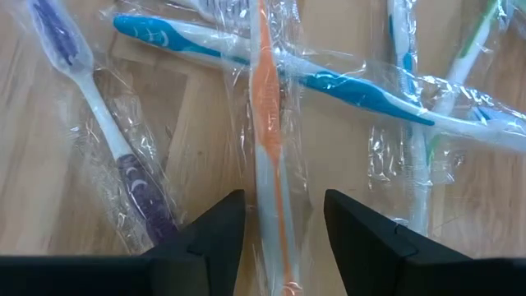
Relative to the end effector, the toothbrush seen at (64,44) falls on the left.
To aim directly at the toothbrush seen at (64,44), the end effector must shift, in its own camera frame, up.
